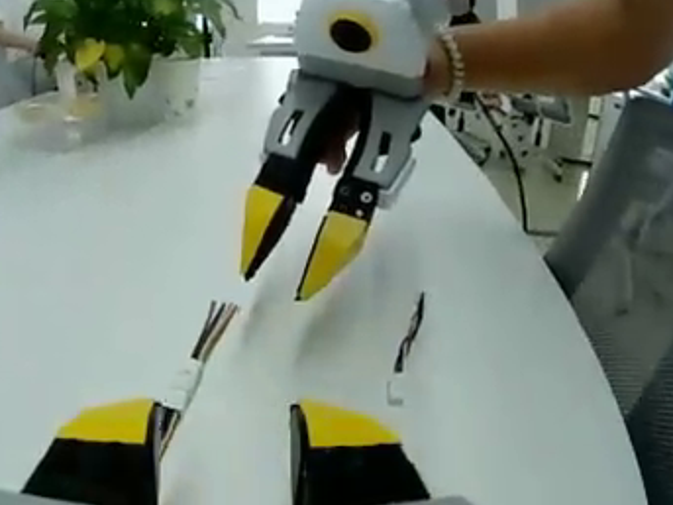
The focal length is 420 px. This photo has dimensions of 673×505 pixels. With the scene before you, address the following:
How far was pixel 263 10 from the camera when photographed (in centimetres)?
403.6

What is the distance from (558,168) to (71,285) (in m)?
3.168

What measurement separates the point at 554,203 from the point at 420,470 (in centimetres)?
263.7

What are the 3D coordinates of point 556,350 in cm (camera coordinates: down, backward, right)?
(6.8, -25.0, 15.3)

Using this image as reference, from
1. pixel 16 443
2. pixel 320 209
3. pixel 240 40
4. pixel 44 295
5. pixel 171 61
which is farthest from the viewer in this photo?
pixel 240 40

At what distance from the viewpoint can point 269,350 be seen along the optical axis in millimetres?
238

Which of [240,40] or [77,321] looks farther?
[240,40]

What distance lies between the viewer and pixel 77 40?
1.577 feet

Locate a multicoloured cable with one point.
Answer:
[205,333]

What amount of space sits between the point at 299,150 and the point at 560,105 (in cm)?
303.9

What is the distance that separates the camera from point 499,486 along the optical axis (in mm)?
168

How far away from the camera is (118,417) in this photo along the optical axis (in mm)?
88

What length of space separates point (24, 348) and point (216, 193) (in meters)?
0.260

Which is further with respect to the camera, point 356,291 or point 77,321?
point 356,291

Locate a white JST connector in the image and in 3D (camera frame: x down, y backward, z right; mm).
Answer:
[181,384], at (70, -197, -77)

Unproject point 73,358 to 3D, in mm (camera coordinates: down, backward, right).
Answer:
(68, -205, -151)

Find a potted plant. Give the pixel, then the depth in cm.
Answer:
(116, 18), 50.2 cm

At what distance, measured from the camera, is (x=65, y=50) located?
0.513 meters

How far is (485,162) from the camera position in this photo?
9.432 feet

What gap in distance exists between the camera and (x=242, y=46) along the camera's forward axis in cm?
388.6
